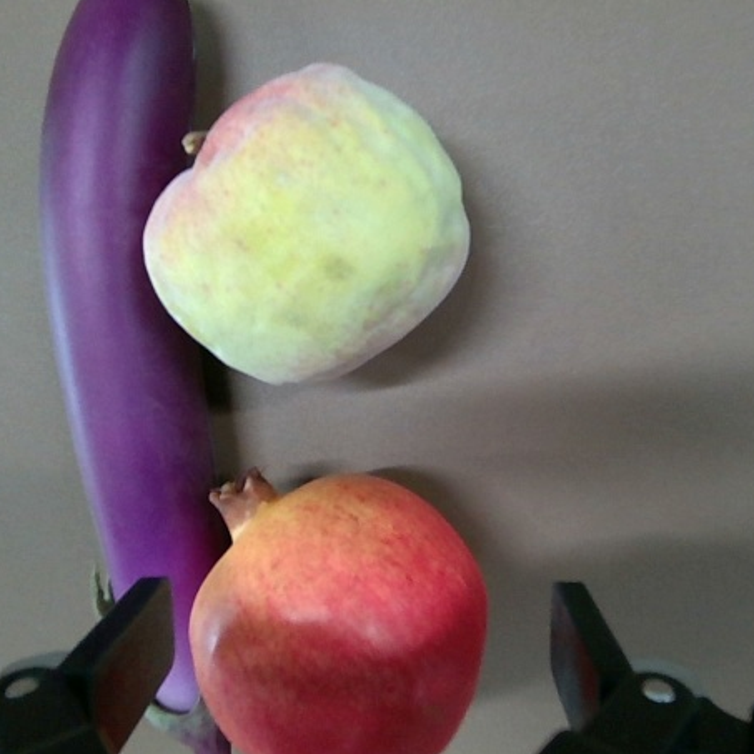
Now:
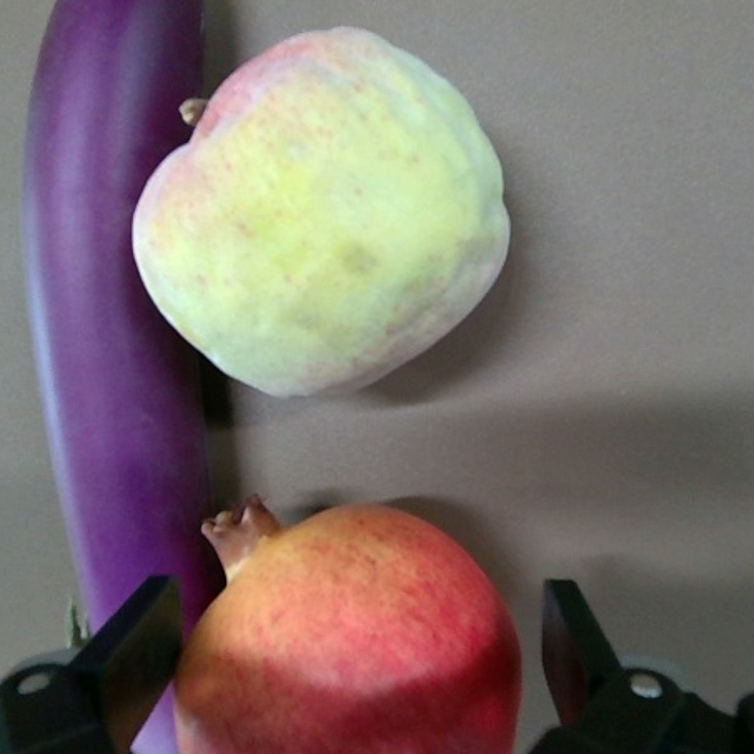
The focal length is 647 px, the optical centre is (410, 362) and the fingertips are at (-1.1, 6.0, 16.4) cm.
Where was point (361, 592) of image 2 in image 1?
[345, 543]
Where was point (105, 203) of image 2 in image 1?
[115, 218]
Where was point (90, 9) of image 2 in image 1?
[96, 45]
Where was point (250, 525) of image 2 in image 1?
[251, 492]
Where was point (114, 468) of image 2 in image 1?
[130, 449]
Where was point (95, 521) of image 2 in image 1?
[115, 497]
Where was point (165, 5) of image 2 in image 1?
[161, 39]
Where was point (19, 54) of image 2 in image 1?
[25, 74]
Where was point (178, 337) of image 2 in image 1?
[186, 334]
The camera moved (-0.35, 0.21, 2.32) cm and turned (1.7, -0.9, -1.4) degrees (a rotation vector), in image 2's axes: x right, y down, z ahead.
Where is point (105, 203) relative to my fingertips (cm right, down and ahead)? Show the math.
In image 1: (115, 218)
Lens distortion: small
With the camera's turn undone = (115, 218) rotated by (-1.7, 0.9, 1.4) degrees = (132, 232)
Disparity in y = 232 - 203 = 29 px
Pixels from centre = 232 - 362 = -130 px
Depth = (focal length * move down - pixels from centre * move ahead) / disparity = (647 * 0.21 - (-130) * 2.32) / 29 = (135.87 - (-301.6)) / 29 = 437.47 / 29 = 15.1 cm
Right of the camera = (x - centre x) * depth / focal length = (105 - 410) * 15.1 / 647 = -7.1 cm
Down from the camera = (y - centre y) * depth / focal length = (203 - 362) * 15.1 / 647 = -3.7 cm
Offset = (right, down, depth) - fingertips = (-7.1, -3.7, 15.1) - (-1.1, 6.0, 16.4) = (-6.0, -9.7, -1.3) cm
If I closed now, would that point be between the fingertips? no
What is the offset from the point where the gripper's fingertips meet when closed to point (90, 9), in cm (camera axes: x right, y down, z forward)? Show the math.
In image 1: (96, 45)
Lens distortion: small
With the camera's turn undone = (96, 45) rotated by (-1.7, 0.9, 1.4) degrees = (120, 63)
Disparity in y = 63 - 9 = 54 px
Pixels from centre = 63 - 362 = -299 px
Depth = (focal length * move down - pixels from centre * move ahead) / disparity = (647 * 0.21 - (-299) * 2.32) / 54 = (135.87 - (-693.68)) / 54 = 829.55 / 54 = 15.4 cm
Right of the camera = (x - centre x) * depth / focal length = (90 - 410) * 15.4 / 647 = -7.6 cm
Down from the camera = (y - centre y) * depth / focal length = (9 - 362) * 15.4 / 647 = -8.4 cm
Offset = (right, down, depth) - fingertips = (-7.6, -8.4, 15.4) - (-1.1, 6.0, 16.4) = (-6.5, -14.4, -1.0) cm
If I closed now, would that point be between the fingertips? no
